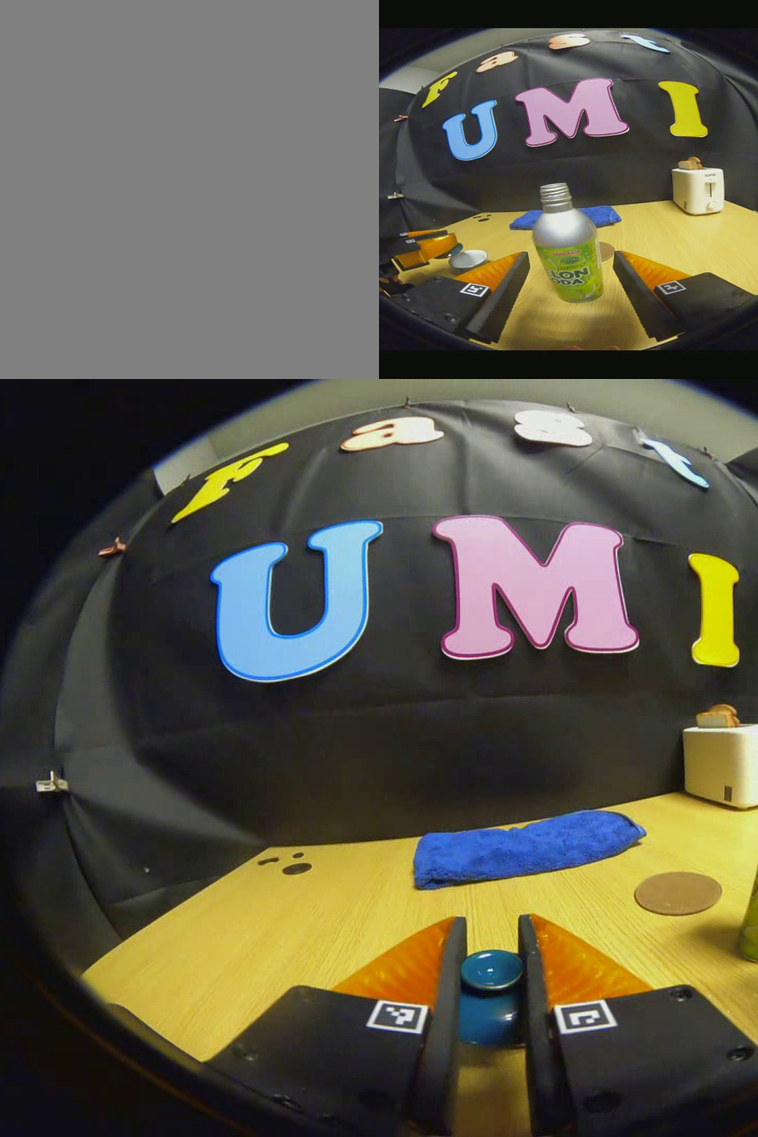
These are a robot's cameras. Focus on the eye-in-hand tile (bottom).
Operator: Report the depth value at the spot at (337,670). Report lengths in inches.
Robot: I'd say 21.7 inches.
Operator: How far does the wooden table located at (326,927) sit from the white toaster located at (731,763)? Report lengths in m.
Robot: About 0.698 meters apart.
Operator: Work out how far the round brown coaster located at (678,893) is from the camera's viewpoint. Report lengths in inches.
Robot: I'd say 8.2 inches.
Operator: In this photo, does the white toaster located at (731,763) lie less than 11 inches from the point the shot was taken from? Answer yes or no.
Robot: no
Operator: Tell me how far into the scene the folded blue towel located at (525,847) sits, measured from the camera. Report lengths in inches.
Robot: 16.1 inches.
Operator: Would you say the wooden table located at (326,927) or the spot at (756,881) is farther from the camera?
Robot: The wooden table located at (326,927) lies farther out.
